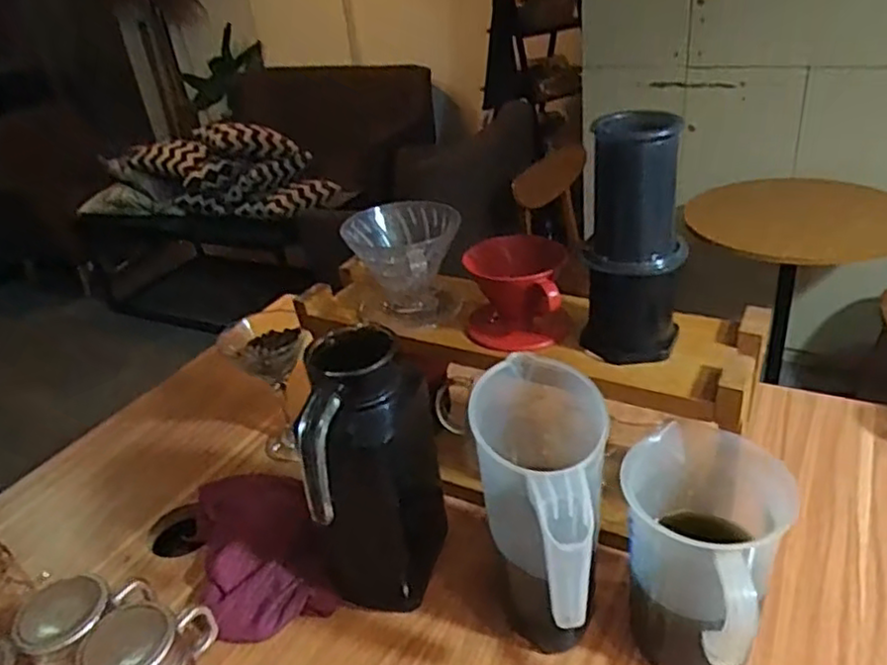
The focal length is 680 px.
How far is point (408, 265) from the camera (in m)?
0.637
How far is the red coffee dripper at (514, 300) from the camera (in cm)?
61.4
